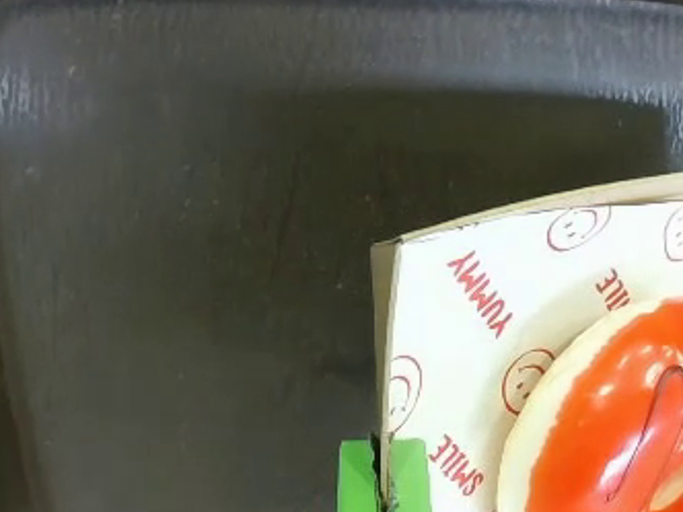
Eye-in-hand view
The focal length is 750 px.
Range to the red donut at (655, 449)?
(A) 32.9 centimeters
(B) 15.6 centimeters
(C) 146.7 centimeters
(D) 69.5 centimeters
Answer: (B) 15.6 centimeters
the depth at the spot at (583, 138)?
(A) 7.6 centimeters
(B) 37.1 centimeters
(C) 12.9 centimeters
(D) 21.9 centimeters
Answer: (D) 21.9 centimeters
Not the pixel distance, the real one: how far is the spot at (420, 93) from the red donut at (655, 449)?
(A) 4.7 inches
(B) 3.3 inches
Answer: (A) 4.7 inches
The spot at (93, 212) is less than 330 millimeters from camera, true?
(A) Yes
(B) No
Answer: (A) Yes
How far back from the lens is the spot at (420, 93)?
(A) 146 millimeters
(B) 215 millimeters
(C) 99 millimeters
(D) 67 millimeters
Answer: (B) 215 millimeters
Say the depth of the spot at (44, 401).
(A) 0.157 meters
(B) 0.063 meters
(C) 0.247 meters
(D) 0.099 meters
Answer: (C) 0.247 meters
